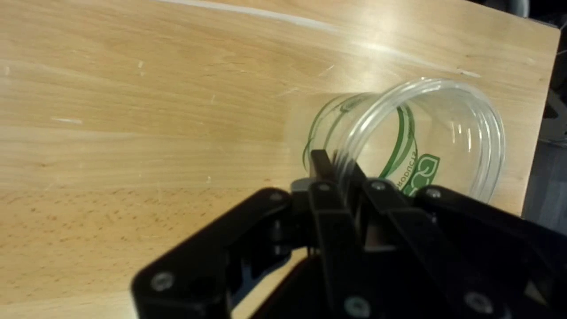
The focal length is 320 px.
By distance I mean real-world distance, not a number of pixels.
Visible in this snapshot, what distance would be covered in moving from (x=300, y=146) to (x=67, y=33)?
18.9 centimetres

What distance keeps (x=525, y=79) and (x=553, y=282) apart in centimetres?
36.8

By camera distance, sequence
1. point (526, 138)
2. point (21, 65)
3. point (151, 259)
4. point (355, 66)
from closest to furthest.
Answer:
point (21, 65), point (151, 259), point (355, 66), point (526, 138)

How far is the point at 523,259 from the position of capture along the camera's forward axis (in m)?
0.095

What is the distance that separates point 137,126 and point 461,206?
21.7cm

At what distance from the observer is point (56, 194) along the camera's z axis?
0.230 m

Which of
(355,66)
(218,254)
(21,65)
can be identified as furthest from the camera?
(355,66)

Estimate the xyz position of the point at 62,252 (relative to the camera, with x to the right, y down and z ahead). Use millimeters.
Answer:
(-161, 67, 236)

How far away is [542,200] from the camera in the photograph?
175.7 cm

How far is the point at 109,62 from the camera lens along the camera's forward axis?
0.753ft

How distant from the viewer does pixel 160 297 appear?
0.074 metres

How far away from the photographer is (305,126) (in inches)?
11.19

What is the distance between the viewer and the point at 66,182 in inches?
9.10

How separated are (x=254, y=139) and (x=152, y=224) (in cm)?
10.5

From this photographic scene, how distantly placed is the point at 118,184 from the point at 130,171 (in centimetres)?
1.3

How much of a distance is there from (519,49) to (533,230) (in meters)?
0.347

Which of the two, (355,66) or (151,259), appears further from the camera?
(355,66)

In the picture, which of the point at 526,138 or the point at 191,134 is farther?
the point at 526,138

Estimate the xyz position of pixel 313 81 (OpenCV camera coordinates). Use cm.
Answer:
(2.5, -6.8, 28.1)

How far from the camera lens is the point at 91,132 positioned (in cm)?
23.2

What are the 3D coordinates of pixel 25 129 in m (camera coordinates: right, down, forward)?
(-0.174, -0.021, 0.219)

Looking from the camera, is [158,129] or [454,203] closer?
[454,203]

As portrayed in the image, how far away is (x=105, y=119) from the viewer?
0.234m
